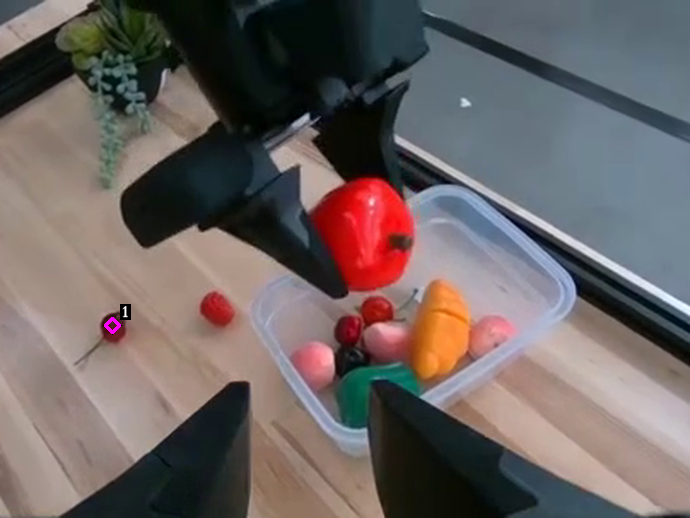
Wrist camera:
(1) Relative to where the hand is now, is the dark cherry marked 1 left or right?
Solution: Left
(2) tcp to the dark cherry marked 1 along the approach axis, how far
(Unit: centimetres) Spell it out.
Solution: Thirty-one centimetres
